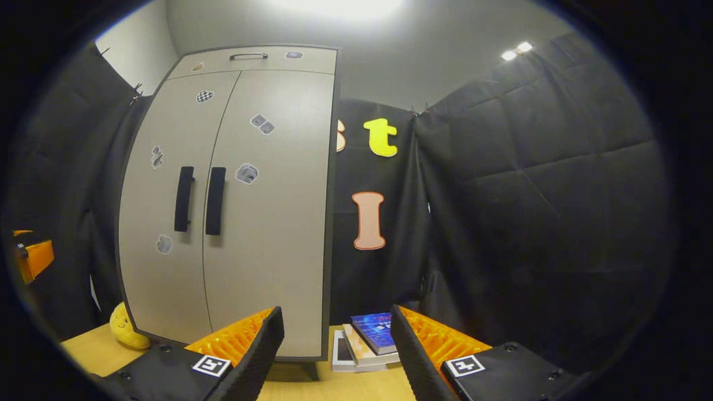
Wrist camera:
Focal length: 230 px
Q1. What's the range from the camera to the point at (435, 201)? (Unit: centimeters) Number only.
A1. 104.7

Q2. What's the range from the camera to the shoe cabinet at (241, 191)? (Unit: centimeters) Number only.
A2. 40.6

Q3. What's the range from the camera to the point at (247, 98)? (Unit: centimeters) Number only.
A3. 43.8

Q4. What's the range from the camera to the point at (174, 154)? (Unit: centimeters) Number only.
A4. 36.8

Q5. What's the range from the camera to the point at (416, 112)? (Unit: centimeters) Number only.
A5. 131.0

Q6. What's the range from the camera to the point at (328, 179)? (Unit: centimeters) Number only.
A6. 46.3

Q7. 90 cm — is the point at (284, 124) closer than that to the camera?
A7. yes

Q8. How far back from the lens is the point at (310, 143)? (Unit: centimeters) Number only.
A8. 46.5

